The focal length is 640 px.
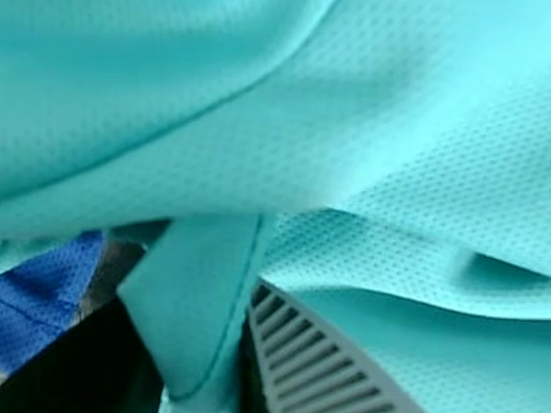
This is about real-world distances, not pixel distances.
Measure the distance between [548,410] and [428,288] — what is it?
0.04 m

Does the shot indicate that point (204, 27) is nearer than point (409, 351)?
Yes

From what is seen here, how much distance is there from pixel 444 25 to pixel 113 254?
0.255ft

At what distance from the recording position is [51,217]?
0.10 meters

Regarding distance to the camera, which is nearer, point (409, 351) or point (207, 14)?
point (207, 14)

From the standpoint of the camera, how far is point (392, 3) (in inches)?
3.92

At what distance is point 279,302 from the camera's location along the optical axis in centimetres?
11.6

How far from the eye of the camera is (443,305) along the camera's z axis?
0.13 m

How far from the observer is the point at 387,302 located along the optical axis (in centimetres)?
13.8

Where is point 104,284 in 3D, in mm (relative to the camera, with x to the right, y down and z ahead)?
(-36, 17, 134)

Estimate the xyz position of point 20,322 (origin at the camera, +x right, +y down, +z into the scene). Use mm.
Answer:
(-53, 24, 128)

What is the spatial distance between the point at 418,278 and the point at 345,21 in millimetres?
53

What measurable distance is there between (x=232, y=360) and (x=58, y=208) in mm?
39

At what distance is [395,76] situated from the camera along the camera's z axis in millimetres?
102

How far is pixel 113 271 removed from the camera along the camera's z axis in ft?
0.44

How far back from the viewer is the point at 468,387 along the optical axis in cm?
13.6

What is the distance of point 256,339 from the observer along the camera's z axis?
0.10 metres

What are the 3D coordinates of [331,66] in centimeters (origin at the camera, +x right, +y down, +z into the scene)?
(0.9, -2.2, 10.2)
